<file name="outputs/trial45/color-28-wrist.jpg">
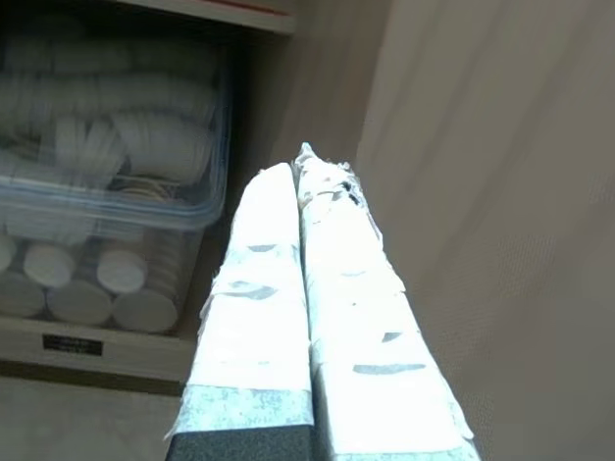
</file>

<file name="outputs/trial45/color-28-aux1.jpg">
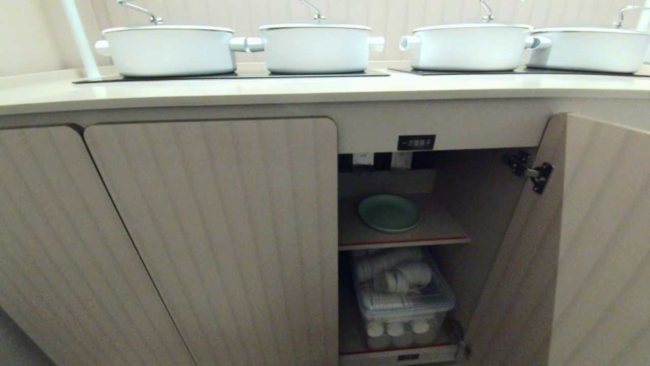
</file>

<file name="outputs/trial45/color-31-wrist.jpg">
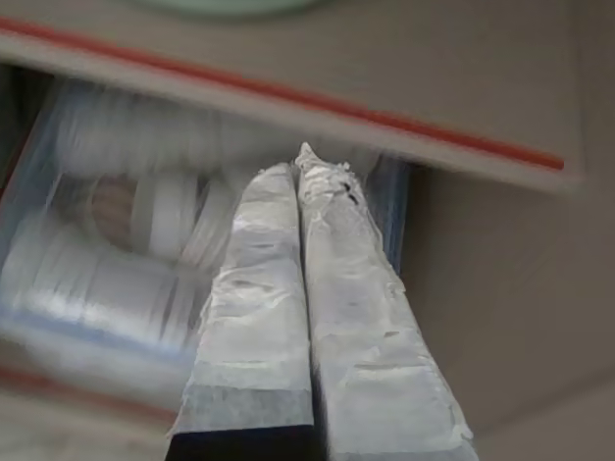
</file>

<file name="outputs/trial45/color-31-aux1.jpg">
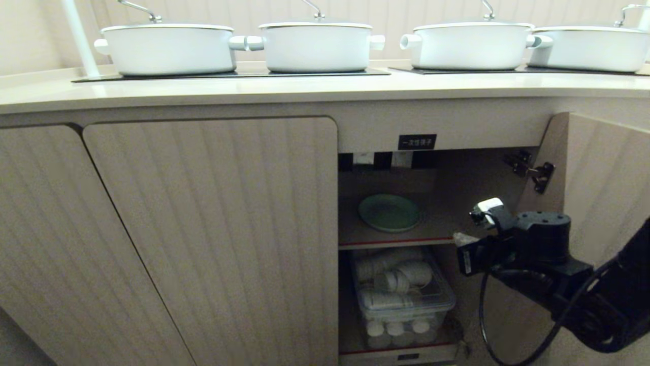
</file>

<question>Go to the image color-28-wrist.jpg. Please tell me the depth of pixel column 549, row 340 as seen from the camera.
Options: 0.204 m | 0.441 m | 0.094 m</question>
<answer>0.204 m</answer>
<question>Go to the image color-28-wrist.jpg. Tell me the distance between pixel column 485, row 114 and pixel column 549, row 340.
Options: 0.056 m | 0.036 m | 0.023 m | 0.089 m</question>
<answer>0.089 m</answer>
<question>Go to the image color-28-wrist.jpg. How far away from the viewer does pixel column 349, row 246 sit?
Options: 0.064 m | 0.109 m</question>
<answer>0.109 m</answer>
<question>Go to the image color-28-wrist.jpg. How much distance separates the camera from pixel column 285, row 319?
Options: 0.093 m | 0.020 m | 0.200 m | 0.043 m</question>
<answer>0.093 m</answer>
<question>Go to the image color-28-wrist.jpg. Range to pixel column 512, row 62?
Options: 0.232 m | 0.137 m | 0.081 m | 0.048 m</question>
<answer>0.232 m</answer>
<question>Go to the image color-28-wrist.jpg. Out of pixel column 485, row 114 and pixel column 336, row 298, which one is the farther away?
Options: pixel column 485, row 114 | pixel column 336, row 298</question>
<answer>pixel column 485, row 114</answer>
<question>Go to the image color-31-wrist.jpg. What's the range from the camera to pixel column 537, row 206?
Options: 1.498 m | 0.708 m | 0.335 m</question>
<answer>0.335 m</answer>
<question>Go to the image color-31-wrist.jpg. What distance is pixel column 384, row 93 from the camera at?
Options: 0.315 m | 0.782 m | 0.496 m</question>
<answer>0.315 m</answer>
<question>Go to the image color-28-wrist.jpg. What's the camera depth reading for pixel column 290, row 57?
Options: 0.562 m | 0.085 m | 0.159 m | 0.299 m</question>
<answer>0.562 m</answer>
